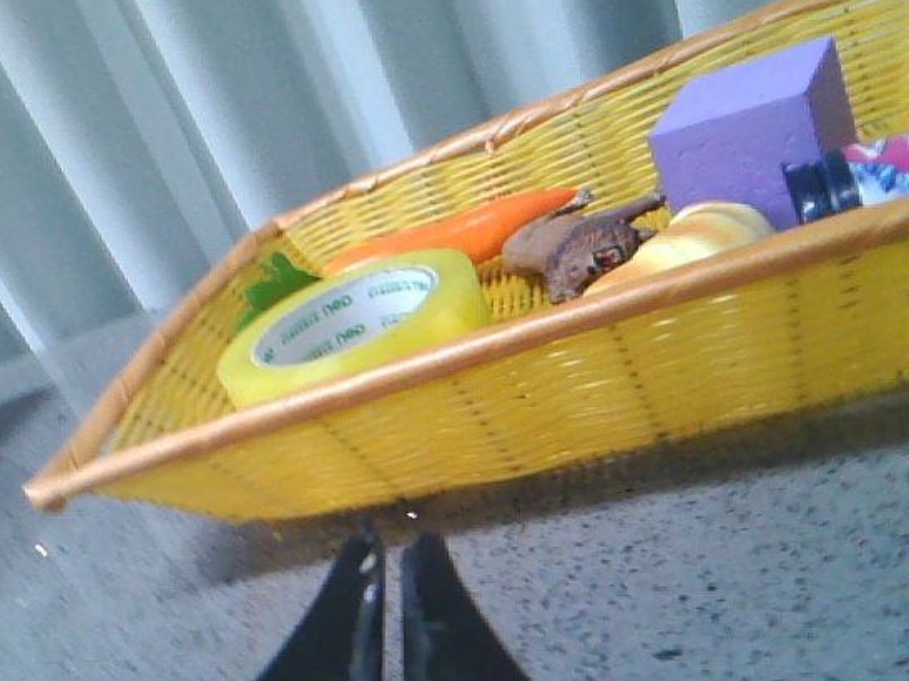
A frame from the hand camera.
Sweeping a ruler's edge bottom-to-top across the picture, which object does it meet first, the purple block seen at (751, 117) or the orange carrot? the orange carrot
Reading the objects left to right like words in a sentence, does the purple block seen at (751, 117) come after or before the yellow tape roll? after
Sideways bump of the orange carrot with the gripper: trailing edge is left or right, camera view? left
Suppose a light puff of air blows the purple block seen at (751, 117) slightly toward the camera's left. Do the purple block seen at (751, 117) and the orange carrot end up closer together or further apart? closer together
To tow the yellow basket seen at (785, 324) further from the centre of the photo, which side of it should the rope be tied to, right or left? right
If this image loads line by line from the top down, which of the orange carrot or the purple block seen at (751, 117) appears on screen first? the purple block
